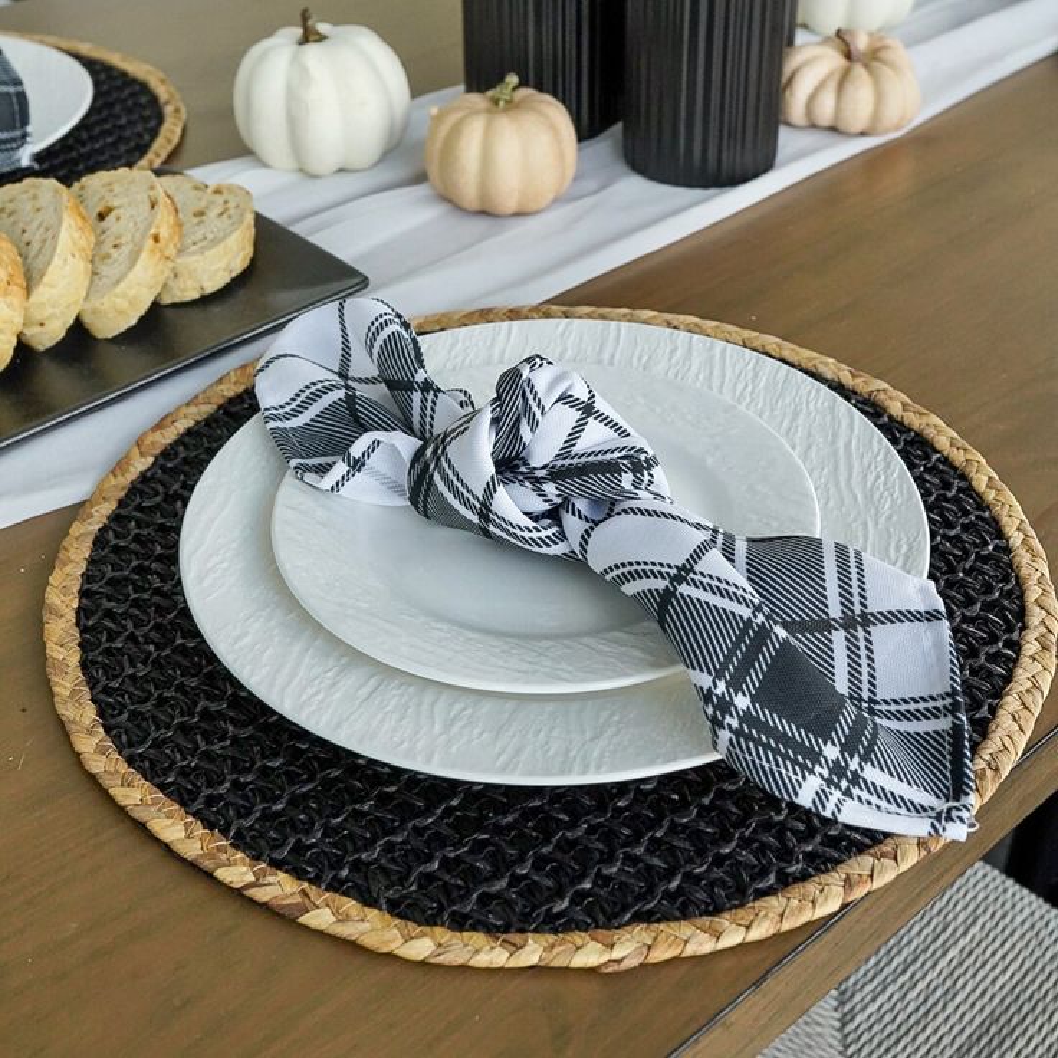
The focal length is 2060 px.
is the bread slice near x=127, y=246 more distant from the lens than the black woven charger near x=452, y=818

yes

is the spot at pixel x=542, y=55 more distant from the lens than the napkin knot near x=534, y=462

yes

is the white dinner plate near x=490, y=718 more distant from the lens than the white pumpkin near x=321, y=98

no

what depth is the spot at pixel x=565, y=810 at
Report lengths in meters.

approx. 0.726 m

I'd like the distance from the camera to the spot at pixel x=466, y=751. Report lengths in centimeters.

approx. 72.1 cm

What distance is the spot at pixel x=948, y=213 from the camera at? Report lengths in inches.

approx. 44.3 in

